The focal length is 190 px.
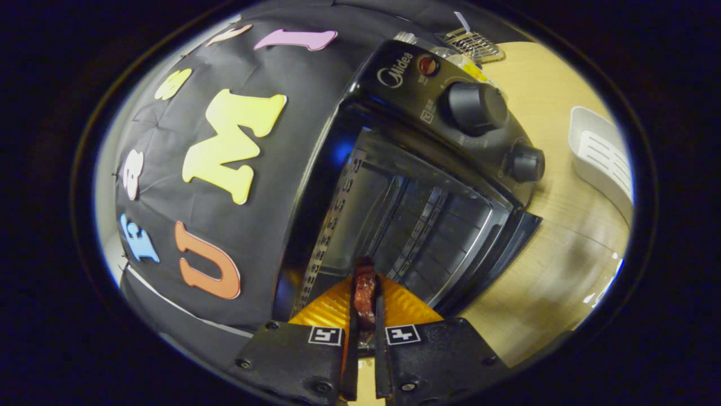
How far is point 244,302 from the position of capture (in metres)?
0.516

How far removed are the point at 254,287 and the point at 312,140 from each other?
597 millimetres

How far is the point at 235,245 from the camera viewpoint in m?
0.455

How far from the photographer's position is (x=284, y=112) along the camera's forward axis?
402 mm

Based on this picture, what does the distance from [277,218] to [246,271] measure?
0.264m

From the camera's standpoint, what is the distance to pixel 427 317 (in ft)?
0.225

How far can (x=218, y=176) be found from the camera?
404mm

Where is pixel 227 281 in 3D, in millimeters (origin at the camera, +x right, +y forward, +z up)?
(-505, 481, -311)

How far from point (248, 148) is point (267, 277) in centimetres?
46.7

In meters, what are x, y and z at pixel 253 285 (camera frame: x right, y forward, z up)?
(-0.388, 0.503, -0.312)

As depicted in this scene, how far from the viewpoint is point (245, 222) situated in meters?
0.447

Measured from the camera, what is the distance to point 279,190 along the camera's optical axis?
0.454m

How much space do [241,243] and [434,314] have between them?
567 mm

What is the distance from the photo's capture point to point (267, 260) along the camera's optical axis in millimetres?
492

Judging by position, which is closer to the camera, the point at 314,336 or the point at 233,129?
the point at 314,336

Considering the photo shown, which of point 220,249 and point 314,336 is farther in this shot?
point 220,249

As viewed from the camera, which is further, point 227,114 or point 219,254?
point 219,254

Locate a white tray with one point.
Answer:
(602,158)
